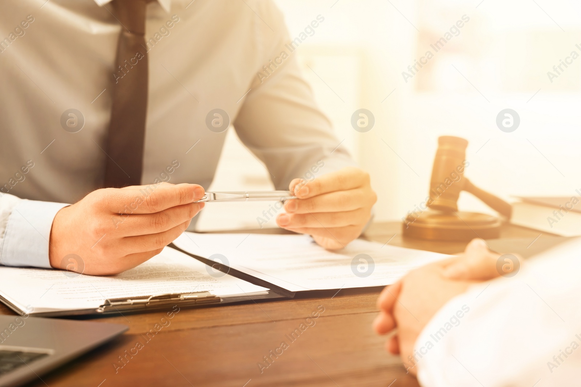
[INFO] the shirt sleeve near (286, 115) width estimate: 15.1 cm
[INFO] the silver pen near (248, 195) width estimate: 1.0 cm
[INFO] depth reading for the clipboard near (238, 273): 63.2 cm
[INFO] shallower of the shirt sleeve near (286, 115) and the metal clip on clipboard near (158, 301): the metal clip on clipboard
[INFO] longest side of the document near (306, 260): 30.8 cm
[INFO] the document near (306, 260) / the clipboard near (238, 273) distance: 10.1 cm
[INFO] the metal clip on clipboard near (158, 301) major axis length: 10.3 cm
